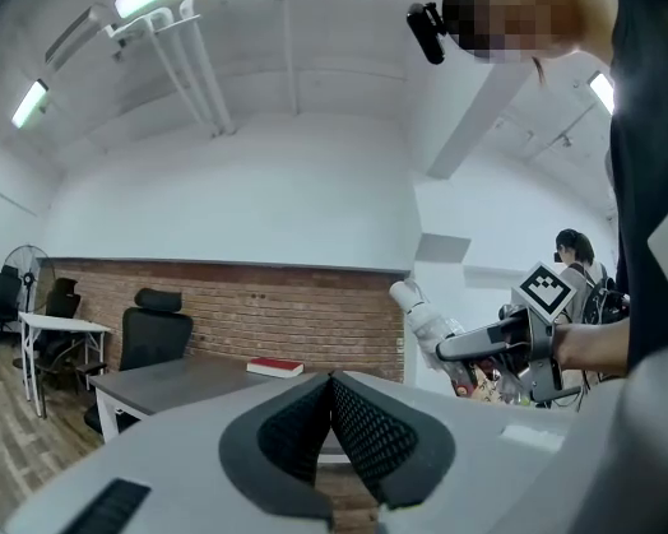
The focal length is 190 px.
real distance the table at <167, 384> to point <437, 281> (meters) ... 1.66
point <298, 312> distance from point <357, 260> (meters) ... 0.58
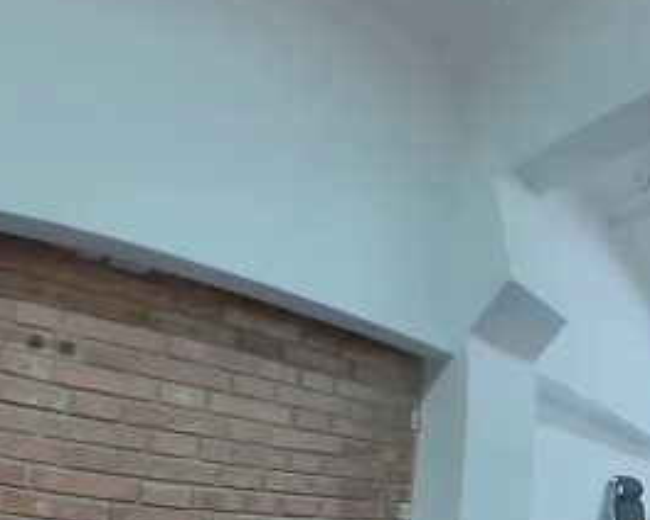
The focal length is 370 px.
real distance point <148, 215> to point <414, 80> (meters) ... 1.44
point <414, 70> distance from point <114, 82> (meters) ... 1.37
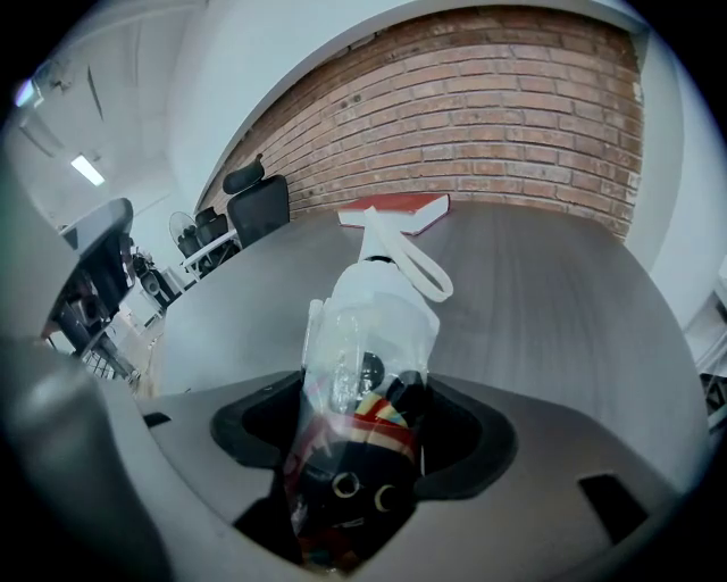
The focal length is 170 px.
real distance the red book at <391, 208> to point <462, 357> (meters) ... 0.34
point <454, 355> distance from point <487, 193> (meters) ... 0.68
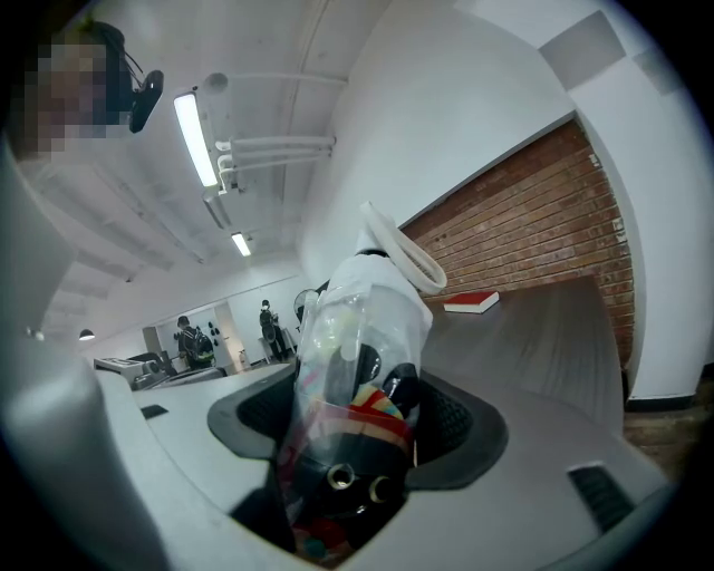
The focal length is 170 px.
real distance point <351, 131> to point <507, 231> (meters) ... 1.74
point <309, 194> distance from point <385, 149> (meters) ... 2.18
